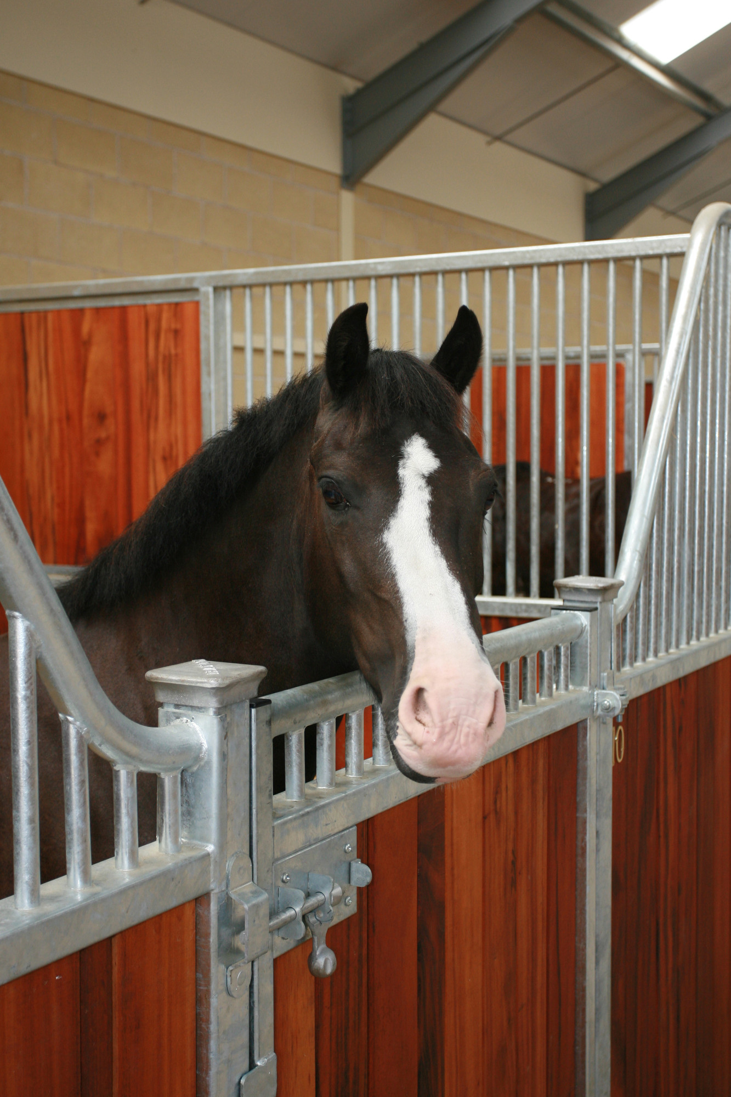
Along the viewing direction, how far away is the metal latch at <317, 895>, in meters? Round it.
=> About 1.5m.
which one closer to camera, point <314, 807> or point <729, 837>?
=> Point <314, 807>.
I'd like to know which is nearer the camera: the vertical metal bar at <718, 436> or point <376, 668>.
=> Point <376, 668>.
